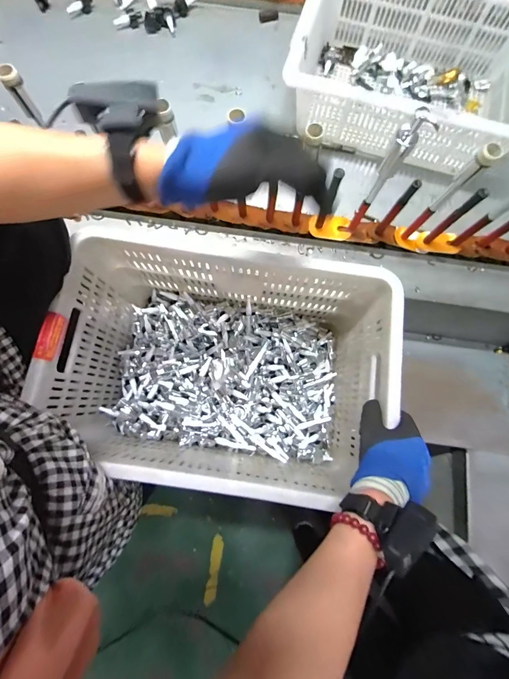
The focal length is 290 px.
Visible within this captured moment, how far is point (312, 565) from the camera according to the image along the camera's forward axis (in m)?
0.297

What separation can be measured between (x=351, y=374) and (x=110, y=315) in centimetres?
50.6

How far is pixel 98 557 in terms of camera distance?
39.3 cm

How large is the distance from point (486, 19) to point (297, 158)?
830 millimetres

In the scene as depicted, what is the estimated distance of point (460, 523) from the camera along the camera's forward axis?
74.8 centimetres

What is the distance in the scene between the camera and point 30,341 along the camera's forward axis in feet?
1.349

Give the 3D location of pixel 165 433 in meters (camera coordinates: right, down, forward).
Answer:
(-0.180, 0.192, 0.587)

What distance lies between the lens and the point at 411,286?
0.596 meters

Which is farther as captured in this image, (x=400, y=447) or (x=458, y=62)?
(x=458, y=62)

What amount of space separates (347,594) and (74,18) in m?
1.283

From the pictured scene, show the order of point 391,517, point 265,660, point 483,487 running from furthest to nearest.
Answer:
point 483,487 → point 391,517 → point 265,660

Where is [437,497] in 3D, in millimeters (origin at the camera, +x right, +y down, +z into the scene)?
(533, 460, 840)

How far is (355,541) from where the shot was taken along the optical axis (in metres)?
0.300

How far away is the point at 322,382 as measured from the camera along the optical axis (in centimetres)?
68.0

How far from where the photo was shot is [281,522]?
131.7 cm

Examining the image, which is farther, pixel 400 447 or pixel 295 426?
pixel 295 426

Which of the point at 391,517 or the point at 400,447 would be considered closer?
the point at 391,517

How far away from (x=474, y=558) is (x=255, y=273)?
802 mm

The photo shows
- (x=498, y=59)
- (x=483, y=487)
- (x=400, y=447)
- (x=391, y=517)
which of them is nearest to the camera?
(x=391, y=517)

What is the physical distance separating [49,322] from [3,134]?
25.2 centimetres

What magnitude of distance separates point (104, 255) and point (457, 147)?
725mm

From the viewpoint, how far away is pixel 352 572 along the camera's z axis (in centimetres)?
27.7

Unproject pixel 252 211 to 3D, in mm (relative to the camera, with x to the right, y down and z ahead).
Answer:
(-5, -269, 606)
